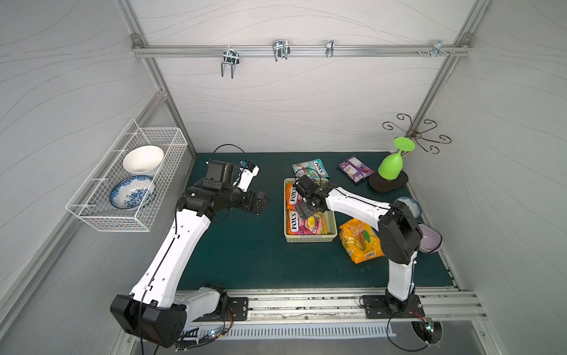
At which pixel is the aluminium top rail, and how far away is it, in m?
(282, 51), 0.790 m
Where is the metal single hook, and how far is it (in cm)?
(329, 51), 80.3 cm
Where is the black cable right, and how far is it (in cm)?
(387, 323), 66.1 cm
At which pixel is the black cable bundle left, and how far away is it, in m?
(186, 341), 0.690 m
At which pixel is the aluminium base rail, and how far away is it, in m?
(277, 305), 0.766 m
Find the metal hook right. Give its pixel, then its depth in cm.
(437, 48), 79.4 cm
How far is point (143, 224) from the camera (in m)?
0.568
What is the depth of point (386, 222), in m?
0.499
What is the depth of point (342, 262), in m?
0.859
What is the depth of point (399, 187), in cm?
108.5
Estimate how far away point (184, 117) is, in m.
1.086
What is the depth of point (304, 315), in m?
0.740
